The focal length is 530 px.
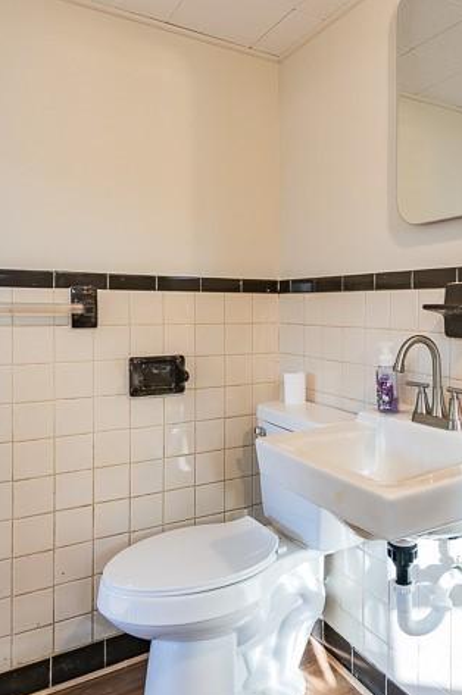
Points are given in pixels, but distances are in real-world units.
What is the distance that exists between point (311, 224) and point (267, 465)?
37.5 inches

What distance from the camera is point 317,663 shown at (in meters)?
1.74

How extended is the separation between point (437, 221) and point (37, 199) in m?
1.17

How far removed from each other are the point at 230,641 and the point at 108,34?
186 cm

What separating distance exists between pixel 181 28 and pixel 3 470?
1.53 metres

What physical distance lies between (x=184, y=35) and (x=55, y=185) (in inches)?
27.7

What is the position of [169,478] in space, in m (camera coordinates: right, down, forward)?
(-0.20, 0.45, 1.84)

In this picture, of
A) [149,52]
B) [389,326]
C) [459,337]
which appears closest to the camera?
[459,337]

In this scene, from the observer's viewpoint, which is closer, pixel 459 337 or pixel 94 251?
pixel 459 337

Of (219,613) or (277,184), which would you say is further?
(277,184)

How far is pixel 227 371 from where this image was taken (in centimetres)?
193

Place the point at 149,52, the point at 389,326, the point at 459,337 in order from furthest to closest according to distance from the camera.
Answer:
the point at 149,52
the point at 389,326
the point at 459,337

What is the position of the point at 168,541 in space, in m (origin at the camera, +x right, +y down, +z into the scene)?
(-0.18, 0.59, 1.62)

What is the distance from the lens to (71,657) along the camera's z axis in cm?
172

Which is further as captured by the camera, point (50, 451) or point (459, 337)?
point (50, 451)

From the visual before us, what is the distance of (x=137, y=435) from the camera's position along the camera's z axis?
1791 millimetres

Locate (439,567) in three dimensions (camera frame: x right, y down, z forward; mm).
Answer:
(546, 577, 1330)

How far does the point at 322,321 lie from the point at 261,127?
2.59 ft

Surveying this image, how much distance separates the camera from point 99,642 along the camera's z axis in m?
1.76

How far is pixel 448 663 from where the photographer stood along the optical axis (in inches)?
52.3

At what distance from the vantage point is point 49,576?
168cm

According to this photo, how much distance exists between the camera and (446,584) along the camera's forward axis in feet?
4.34

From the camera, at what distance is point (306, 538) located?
1.45 metres
